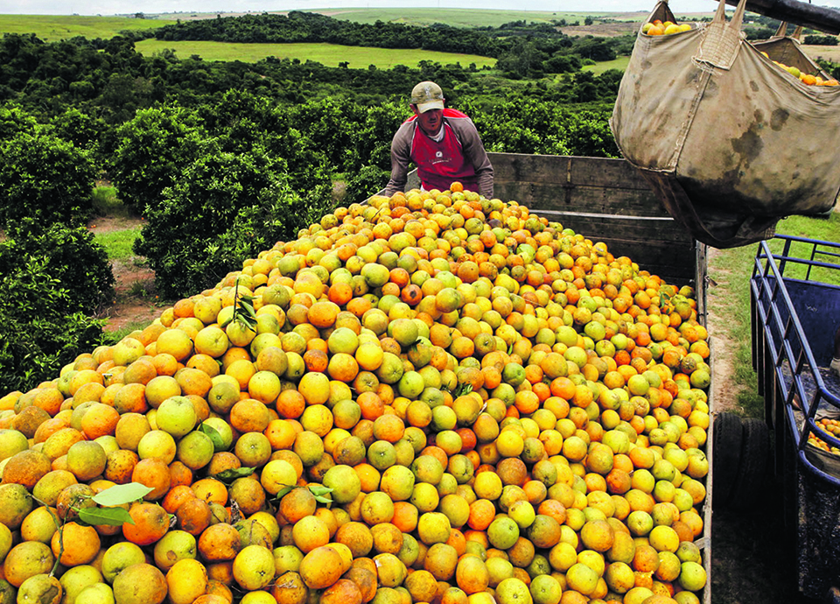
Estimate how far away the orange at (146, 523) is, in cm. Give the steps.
Endpoints: (123, 524), (169, 524)
Physical span ≈ 17.1 cm
Span in pixels = 169 − 123 = 46 px
Focal length ≈ 530 px
Depth = focal length × physical span / span in pixels = 530 × 17.1 / 46 = 197.0 cm
